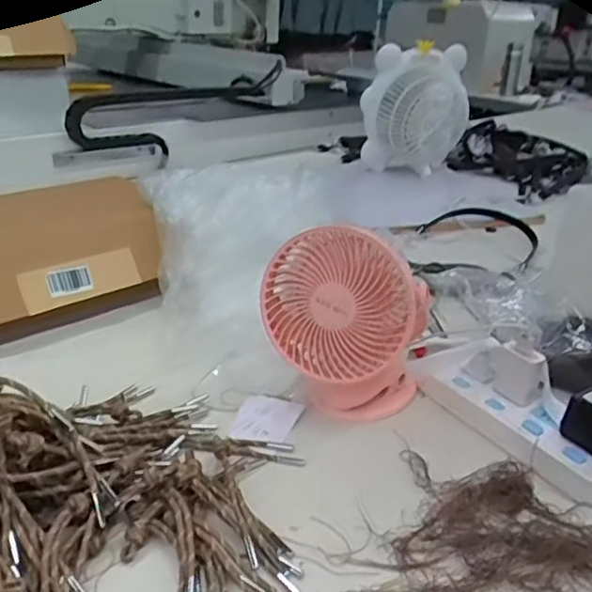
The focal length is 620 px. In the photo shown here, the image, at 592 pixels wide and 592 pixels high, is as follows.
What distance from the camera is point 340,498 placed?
520 millimetres

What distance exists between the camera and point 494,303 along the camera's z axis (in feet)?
2.109

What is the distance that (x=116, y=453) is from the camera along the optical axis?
20.11 inches

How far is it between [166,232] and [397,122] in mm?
710

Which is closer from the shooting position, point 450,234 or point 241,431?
point 241,431

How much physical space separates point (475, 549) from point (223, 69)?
151.1cm

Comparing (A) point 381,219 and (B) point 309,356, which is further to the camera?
(A) point 381,219

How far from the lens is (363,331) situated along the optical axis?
552 mm

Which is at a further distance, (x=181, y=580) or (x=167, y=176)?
(x=167, y=176)

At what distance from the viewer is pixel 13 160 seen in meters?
1.187

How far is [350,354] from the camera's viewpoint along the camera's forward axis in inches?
22.08

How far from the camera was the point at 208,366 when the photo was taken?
67.5 cm

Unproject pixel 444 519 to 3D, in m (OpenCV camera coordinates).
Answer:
(0.117, 0.176, 0.492)

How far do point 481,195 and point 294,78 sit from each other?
53.2cm

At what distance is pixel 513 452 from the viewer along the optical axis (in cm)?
56.5

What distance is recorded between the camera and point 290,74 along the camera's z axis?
1494mm

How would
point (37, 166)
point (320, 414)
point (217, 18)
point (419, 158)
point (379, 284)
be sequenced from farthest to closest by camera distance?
point (217, 18) → point (419, 158) → point (37, 166) → point (320, 414) → point (379, 284)

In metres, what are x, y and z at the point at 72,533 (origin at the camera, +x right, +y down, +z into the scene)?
(-0.164, 0.174, 0.458)

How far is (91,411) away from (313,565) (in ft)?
0.810

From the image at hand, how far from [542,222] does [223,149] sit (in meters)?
0.949

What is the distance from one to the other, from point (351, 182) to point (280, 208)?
2.003 ft

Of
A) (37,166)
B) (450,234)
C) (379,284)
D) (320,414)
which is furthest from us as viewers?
(37,166)

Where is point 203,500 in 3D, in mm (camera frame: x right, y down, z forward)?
(-73, 160, 489)
